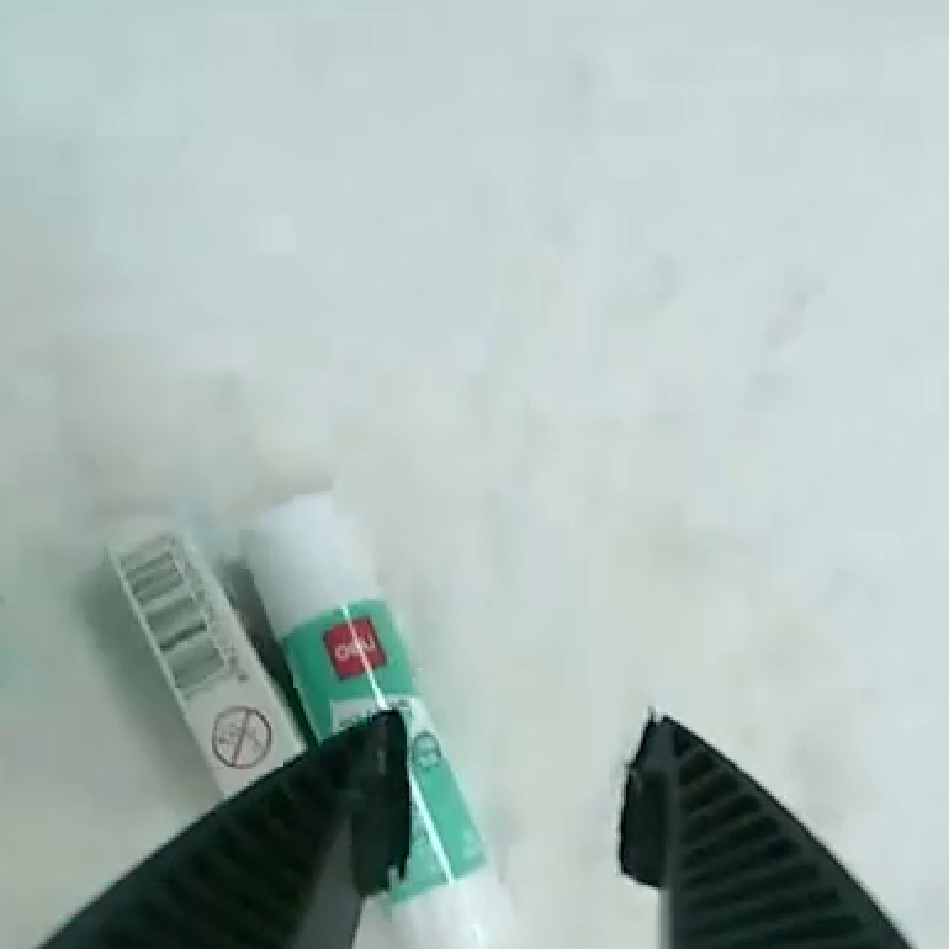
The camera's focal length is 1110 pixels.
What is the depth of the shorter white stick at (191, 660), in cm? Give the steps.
Real size ≈ 1.6 cm
Endpoints: (162, 676), (245, 632)
Size in pixels = sqrt((245 - 162)^2 + (676 - 632)^2) = 94 px
Distance from the camera = focal length * real size / size in pixels = 1110 * 1.6 / 94 = 18.9 cm
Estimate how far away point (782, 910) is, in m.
0.098
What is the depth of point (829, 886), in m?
0.102
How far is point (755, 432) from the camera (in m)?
0.211
